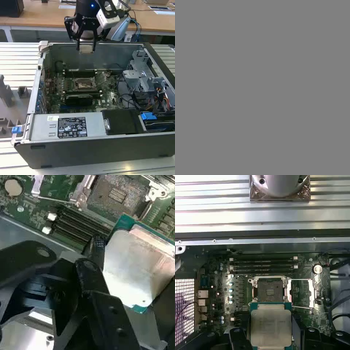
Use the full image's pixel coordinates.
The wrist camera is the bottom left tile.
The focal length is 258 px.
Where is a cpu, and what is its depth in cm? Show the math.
Pixel: (139, 271)
Edges: (108, 241), (165, 287)
Apparent size = sqrt((165 - 108)^2 + (287 - 241)^2) = 73 px
True size ≈ 4.2 cm
Depth = focal length * true size / apparent size = 258 * 4.2 / 73 = 14.8 cm
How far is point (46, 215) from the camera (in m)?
0.33
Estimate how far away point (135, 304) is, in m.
0.15
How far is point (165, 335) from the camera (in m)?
0.13
